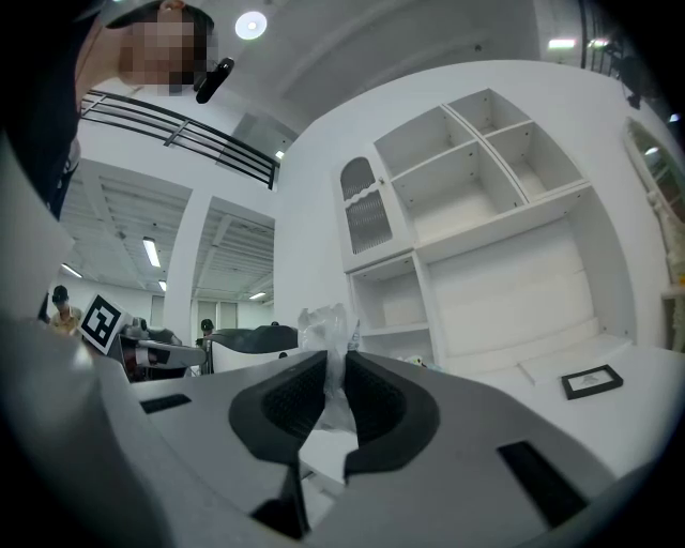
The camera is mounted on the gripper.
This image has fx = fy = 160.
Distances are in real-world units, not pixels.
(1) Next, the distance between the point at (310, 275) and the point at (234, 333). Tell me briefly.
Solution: Estimated: 2.2 feet.
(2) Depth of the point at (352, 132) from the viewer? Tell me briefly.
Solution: 4.0 feet, roughly.
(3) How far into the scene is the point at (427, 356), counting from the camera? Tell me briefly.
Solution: About 2.1 feet.
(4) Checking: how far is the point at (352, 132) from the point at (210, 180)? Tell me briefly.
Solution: It comes to 5.2 feet.
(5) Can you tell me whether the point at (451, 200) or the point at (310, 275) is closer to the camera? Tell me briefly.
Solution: That's the point at (451, 200).
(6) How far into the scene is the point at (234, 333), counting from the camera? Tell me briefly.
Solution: Somewhere near 2.3 feet.
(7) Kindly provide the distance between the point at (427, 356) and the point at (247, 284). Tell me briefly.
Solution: Estimated: 17.2 feet.
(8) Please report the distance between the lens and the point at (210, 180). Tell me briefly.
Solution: About 4.4 feet.
